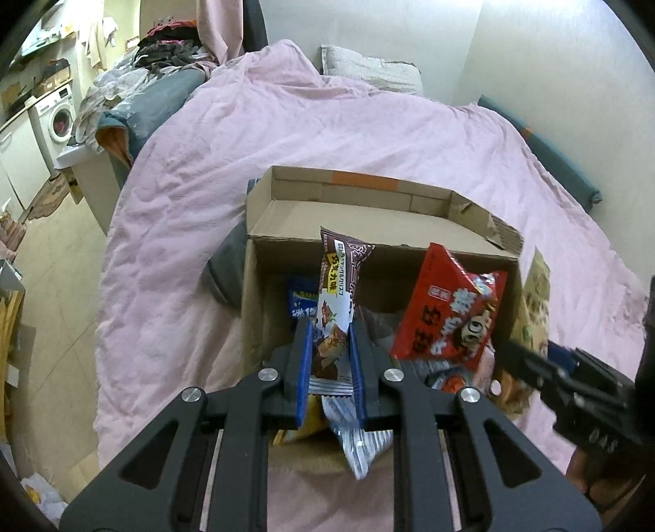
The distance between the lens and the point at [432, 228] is 11in.
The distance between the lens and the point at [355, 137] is 25in.
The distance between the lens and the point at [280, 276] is 11in.
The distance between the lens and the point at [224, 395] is 3in.
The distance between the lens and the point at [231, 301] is 11in.
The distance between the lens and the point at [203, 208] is 14in.
